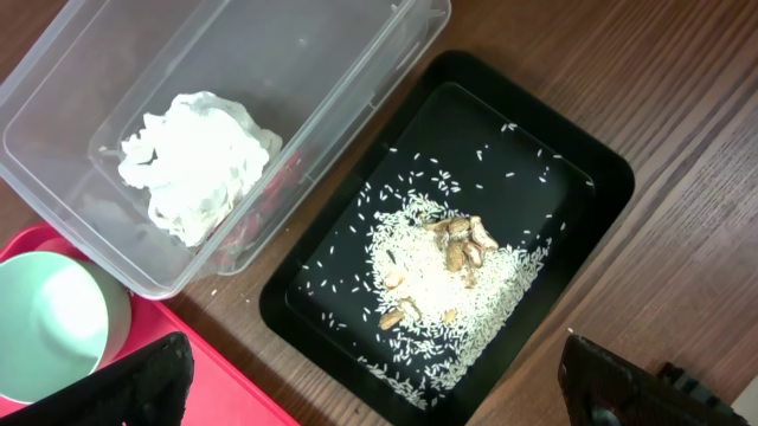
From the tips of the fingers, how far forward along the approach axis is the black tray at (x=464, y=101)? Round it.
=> 0.28m
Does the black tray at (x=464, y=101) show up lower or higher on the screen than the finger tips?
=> higher
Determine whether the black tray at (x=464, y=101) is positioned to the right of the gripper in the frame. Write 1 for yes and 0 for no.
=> 1
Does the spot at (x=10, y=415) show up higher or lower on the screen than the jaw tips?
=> lower
